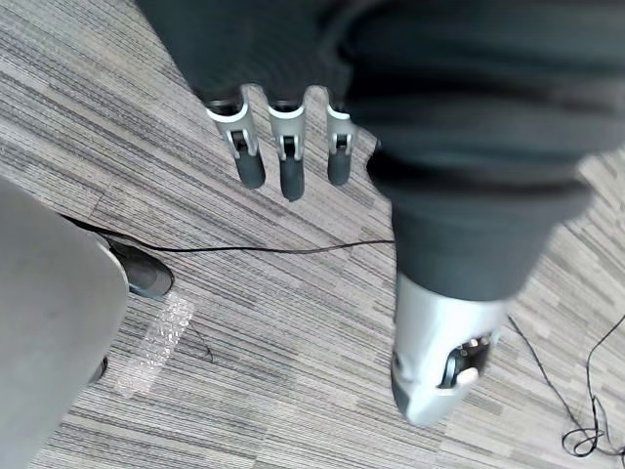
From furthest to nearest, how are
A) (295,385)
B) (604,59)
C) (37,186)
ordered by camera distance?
(295,385), (37,186), (604,59)

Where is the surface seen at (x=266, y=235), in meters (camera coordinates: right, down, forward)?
(-0.115, -0.014, 0.613)

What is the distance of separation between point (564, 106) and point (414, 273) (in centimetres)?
4.6

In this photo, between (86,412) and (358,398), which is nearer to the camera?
(86,412)

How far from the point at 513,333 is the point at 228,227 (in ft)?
2.847

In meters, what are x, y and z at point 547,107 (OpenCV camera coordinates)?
(0.038, -0.022, 0.050)

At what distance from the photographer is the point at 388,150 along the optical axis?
0.064 meters

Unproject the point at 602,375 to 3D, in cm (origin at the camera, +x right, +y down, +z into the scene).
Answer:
(101.1, 48.1, 106.3)

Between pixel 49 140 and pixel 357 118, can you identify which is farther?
pixel 49 140

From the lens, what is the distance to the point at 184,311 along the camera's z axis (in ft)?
1.852

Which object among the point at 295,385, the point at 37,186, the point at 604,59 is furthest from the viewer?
the point at 295,385

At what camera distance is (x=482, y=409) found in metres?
0.845

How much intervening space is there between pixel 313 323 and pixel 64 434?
1.549 feet

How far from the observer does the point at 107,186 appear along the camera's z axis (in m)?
0.510

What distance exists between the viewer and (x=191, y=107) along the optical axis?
55.2 centimetres

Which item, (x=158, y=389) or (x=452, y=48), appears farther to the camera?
(x=158, y=389)

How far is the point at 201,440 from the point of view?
57.7 centimetres

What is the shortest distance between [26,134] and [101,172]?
116 mm

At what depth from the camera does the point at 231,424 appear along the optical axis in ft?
1.959

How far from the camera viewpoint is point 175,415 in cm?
56.1

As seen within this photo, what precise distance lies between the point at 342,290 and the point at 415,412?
22.65 inches

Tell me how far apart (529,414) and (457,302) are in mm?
1160

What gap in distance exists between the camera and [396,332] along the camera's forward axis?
0.093 metres
